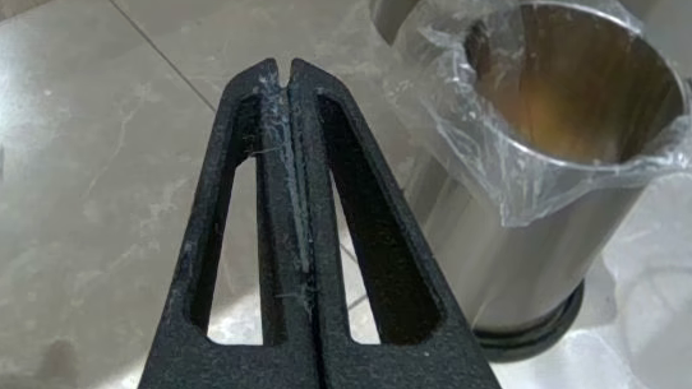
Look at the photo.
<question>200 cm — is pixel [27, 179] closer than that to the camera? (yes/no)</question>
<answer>Yes.</answer>
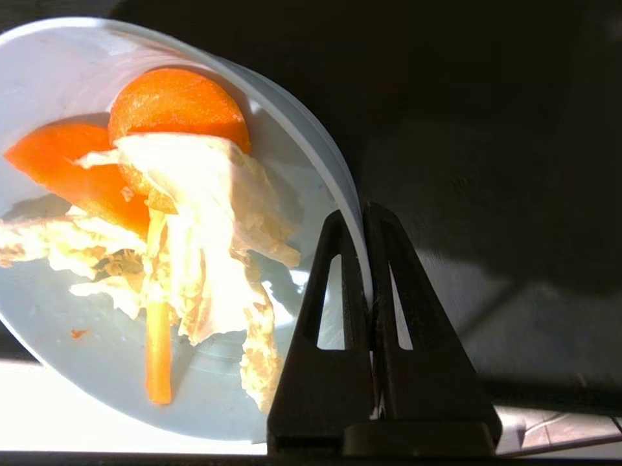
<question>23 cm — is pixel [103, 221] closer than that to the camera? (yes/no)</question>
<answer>Yes.</answer>
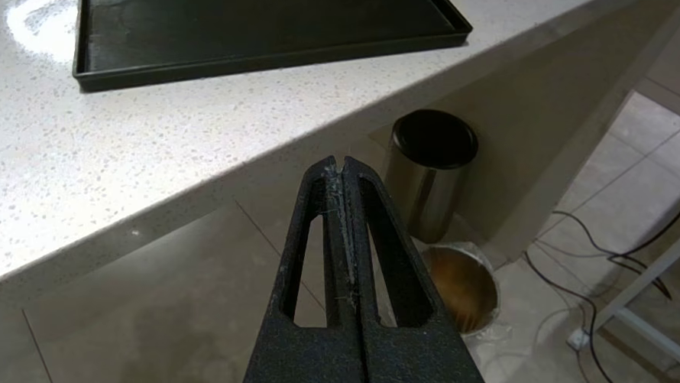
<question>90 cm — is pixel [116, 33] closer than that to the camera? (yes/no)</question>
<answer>Yes.</answer>
